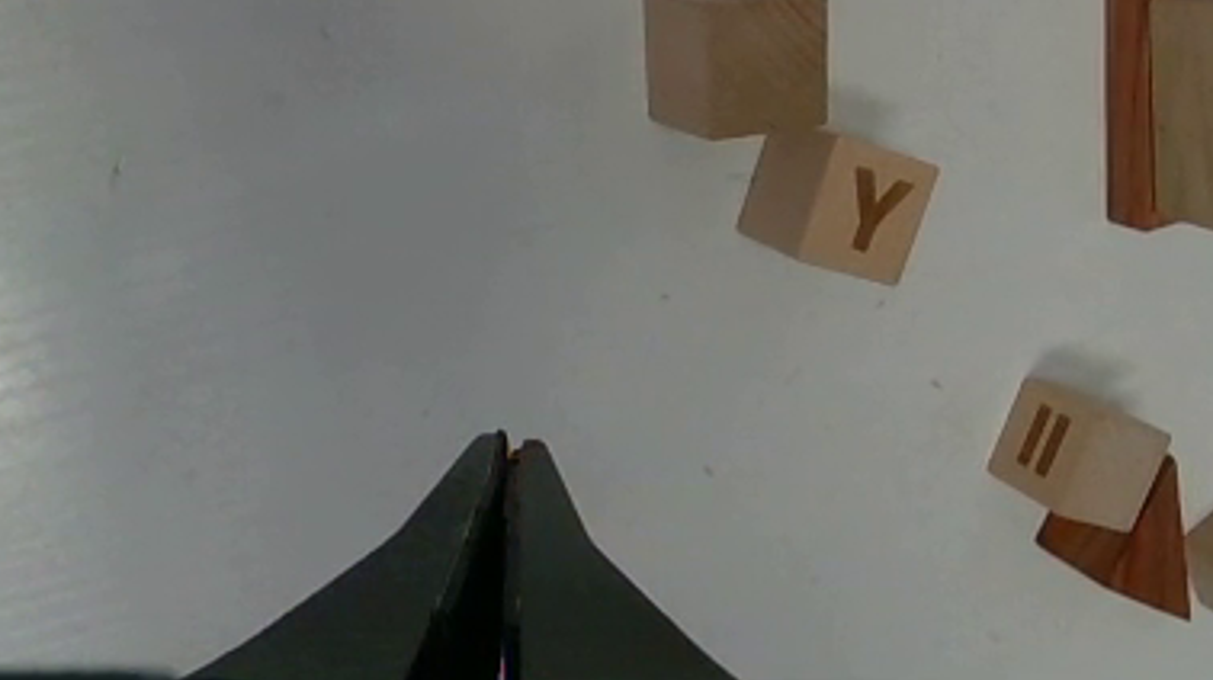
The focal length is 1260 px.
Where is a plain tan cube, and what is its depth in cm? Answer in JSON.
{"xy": [736, 59], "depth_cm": 26.5}
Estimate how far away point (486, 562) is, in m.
0.103
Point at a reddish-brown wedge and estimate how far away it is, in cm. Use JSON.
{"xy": [1121, 546], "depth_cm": 35.3}
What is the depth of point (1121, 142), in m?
0.339
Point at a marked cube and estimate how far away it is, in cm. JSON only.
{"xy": [1079, 457], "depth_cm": 33.9}
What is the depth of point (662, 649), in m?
0.085
